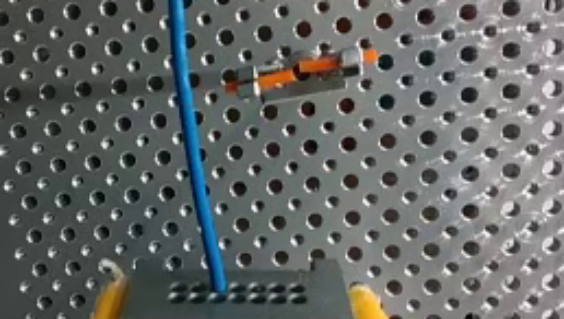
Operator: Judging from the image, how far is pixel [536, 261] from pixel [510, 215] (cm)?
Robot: Approximately 2.9 cm.
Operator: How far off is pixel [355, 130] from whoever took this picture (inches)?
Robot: The depth is 13.8 in.
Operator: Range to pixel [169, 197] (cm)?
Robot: It's 36.5 cm away.
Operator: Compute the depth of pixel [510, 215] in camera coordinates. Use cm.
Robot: The depth is 35.4 cm.
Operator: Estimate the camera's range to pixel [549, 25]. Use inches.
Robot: Close to 13.3 in.
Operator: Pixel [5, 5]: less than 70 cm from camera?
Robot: Yes.
